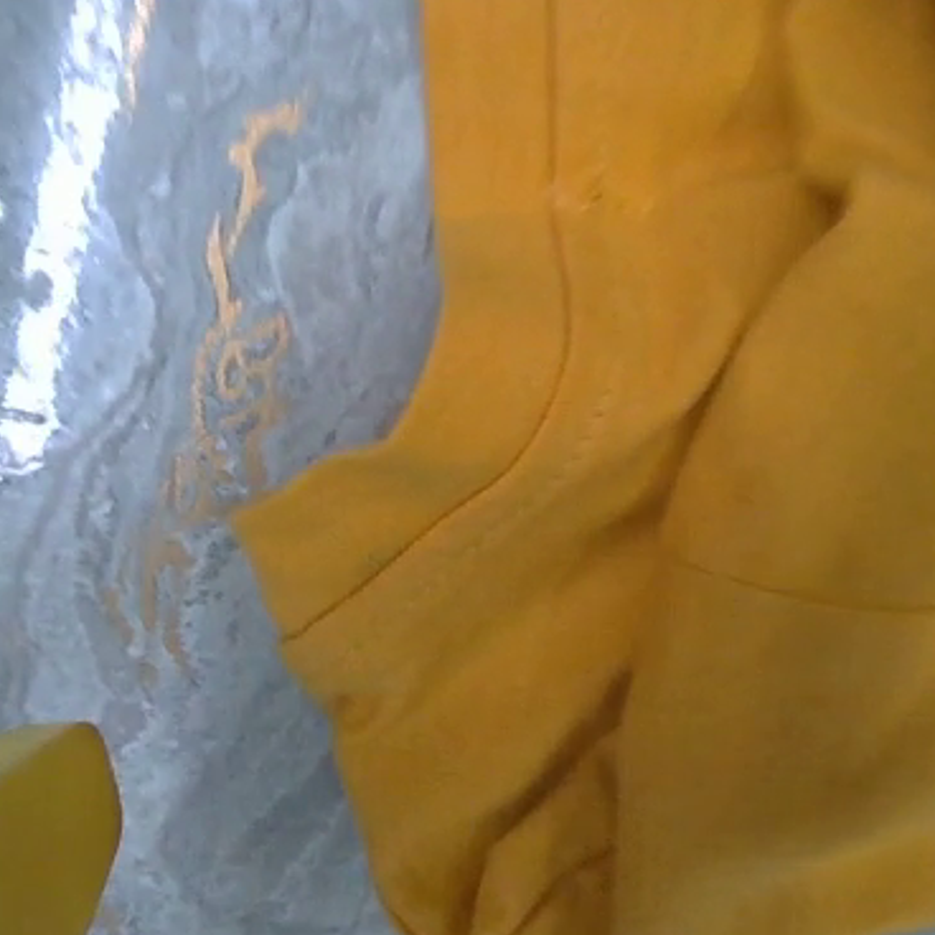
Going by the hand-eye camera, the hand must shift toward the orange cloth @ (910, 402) up.
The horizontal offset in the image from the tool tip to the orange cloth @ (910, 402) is 0.037 m right.
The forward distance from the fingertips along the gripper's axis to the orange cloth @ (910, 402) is 0.038 m.
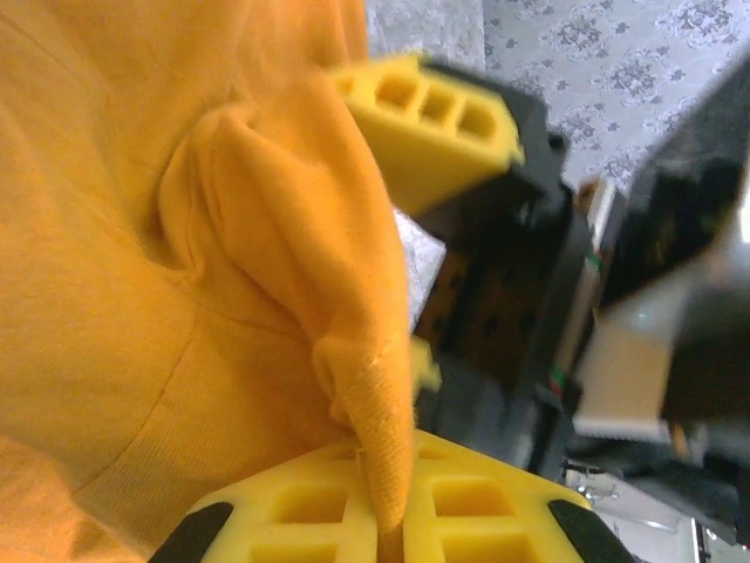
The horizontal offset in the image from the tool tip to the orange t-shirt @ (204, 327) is 0.050 m left.
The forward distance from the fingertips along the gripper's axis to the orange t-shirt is 0.039 m.
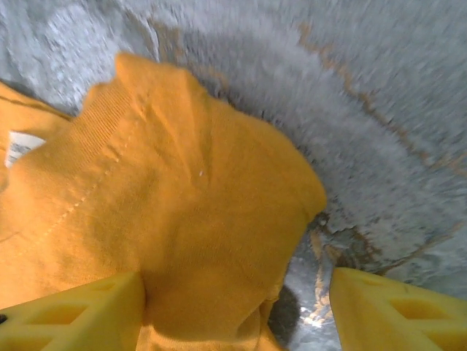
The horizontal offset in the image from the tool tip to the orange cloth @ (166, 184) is 0.022 m left.
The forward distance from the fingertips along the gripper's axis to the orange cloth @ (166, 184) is 0.010 m.
